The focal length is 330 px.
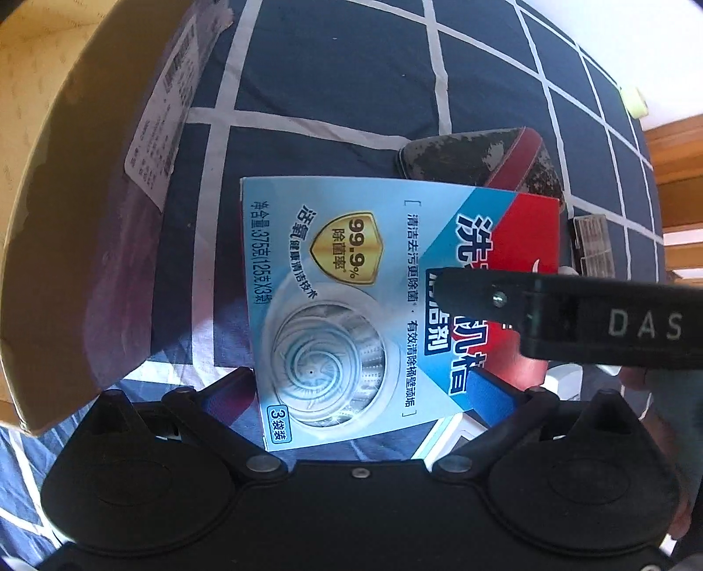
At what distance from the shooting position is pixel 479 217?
0.427 ft

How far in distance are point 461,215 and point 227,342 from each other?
131 millimetres

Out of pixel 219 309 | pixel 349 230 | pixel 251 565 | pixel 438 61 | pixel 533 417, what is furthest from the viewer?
pixel 438 61

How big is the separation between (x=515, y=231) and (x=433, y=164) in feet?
0.245

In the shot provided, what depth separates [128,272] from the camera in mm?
112

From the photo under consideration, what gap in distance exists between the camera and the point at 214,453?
0.064 m

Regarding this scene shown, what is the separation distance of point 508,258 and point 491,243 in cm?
1.2

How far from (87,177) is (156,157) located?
0.066m

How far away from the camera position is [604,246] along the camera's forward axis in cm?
27.7

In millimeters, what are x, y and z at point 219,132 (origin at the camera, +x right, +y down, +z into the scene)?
(-80, -94, 162)

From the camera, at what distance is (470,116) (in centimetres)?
22.5

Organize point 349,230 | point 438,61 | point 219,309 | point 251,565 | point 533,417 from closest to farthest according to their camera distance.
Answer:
1. point 251,565
2. point 533,417
3. point 349,230
4. point 219,309
5. point 438,61

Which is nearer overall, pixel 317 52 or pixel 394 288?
pixel 394 288

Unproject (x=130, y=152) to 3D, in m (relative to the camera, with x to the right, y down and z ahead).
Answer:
(-0.086, -0.055, 0.095)

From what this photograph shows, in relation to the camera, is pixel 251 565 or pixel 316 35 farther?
pixel 316 35

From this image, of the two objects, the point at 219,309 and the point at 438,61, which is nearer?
the point at 219,309

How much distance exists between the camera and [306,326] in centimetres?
11.9

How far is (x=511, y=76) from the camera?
0.250 m

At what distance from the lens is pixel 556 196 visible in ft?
0.754

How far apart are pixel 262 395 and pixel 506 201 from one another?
0.436 feet

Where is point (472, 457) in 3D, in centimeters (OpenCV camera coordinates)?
(2.6, 3.6, 6.3)

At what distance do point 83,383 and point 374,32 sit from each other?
284 mm

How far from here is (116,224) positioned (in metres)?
0.094
